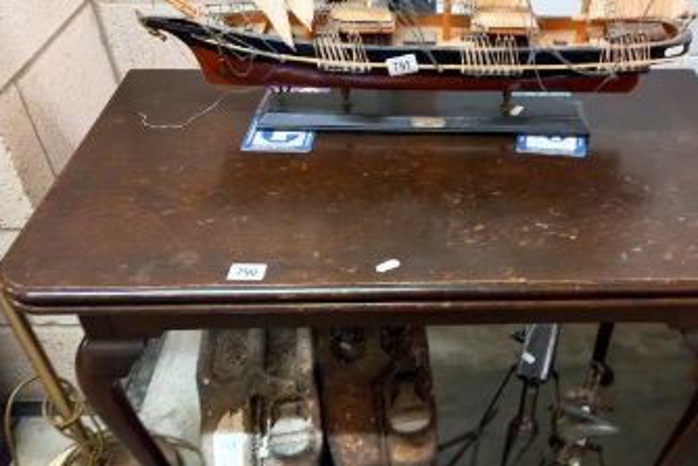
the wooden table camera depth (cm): 106.4
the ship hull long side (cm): 60.1
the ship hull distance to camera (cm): 112.0
